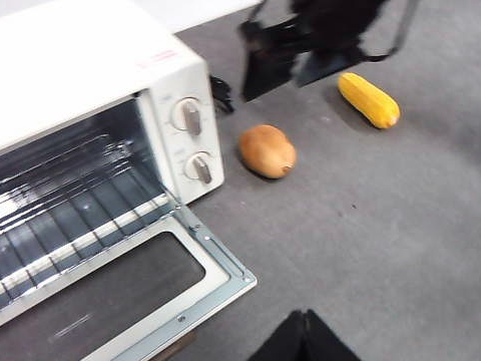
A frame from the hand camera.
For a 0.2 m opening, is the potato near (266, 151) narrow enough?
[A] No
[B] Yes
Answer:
[B] Yes
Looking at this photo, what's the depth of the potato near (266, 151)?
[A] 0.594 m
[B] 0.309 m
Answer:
[A] 0.594 m
